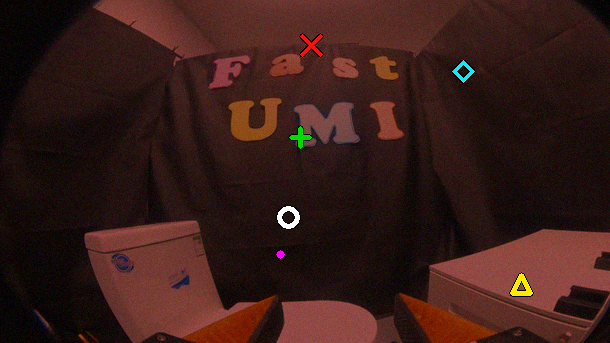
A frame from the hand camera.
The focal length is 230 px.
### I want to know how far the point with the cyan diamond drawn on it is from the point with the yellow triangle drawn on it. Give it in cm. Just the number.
137.0

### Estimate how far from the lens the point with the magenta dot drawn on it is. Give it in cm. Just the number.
111.8

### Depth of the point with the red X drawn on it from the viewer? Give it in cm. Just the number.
149.6

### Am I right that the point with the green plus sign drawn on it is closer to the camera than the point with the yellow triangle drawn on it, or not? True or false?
false

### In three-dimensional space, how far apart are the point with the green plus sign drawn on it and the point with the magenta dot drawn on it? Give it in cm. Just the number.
72.3

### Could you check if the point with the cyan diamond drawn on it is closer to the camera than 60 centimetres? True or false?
false

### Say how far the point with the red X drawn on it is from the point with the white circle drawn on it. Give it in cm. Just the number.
138.0

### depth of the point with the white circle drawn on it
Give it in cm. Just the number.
117.2

